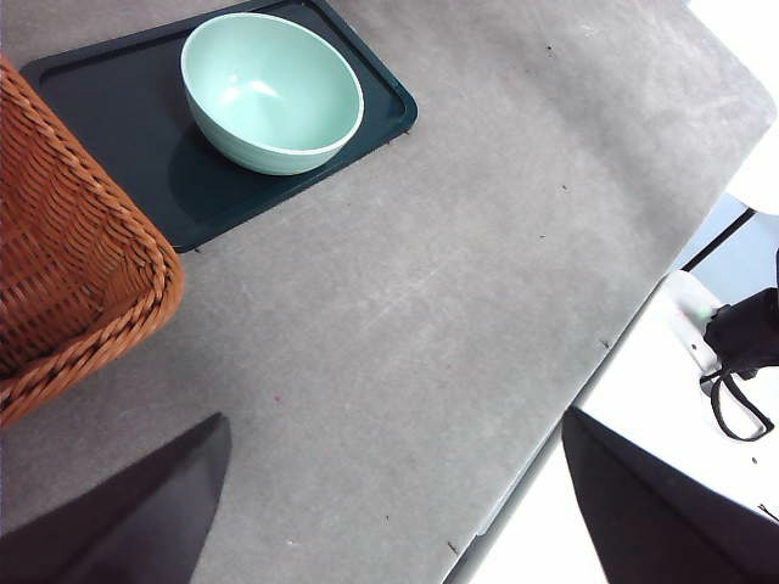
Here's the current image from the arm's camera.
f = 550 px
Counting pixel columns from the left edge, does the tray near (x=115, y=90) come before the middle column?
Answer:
Yes.
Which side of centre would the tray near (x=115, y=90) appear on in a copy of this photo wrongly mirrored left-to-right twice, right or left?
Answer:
Left.
